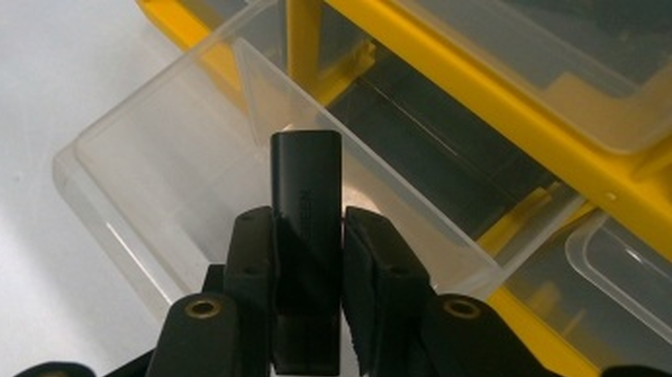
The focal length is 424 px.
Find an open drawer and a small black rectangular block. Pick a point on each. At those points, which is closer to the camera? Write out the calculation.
Open drawer: at (185, 185), depth ≈ 24.0 cm
Small black rectangular block: at (305, 253), depth ≈ 9.3 cm
Depths: 9.3 < 24.0
Closer to the camera: small black rectangular block
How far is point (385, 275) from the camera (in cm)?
7.4
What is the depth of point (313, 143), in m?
0.091
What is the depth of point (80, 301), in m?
0.220
